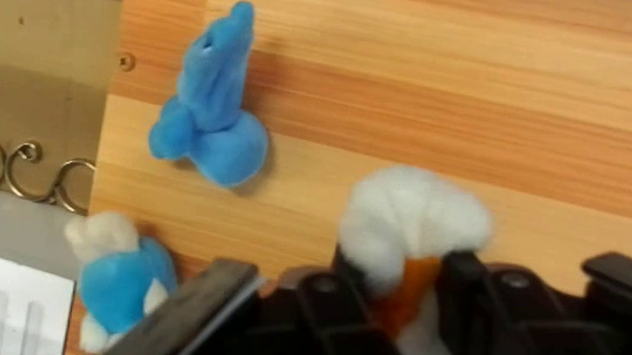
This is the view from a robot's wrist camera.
[request] Which is the more faraway one, point 449,128 or point 444,215?
[reply] Point 449,128.
[request] Tell me the distance from the camera to the worktop at 585,68. In cm, please. Roughly is fine. Don't use digits.
[reply] Twenty-four centimetres.
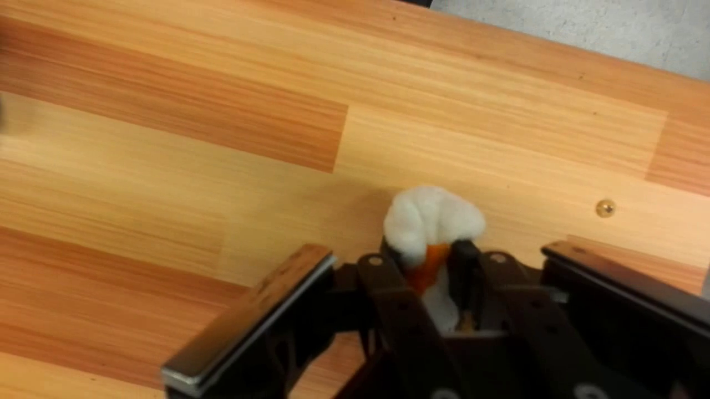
[request] Which is the more faraway one, the white-and-orange plush toy at 432,213 or point 551,36?
[reply] Point 551,36.
[request] Tell me the distance from the camera to point 676,259. In cm, please. Roughly is fine. Don't use digits.
[reply] Nineteen centimetres.
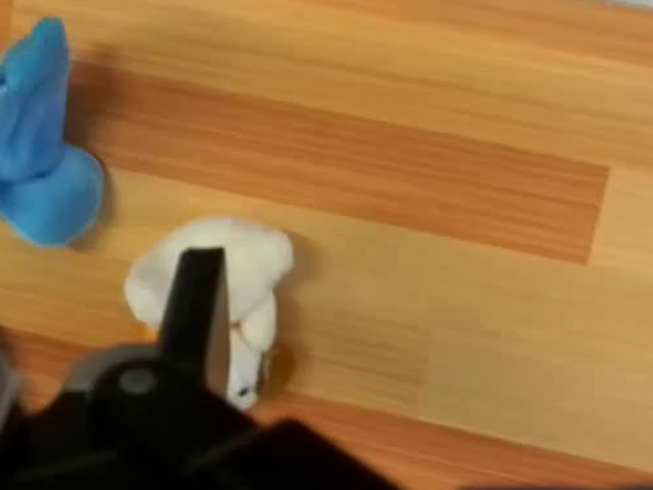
[request] Tell me the distance from the camera to point 21,178. In cm, please. Roughly is fine. Don't use digits.
[reply] Twenty-eight centimetres.
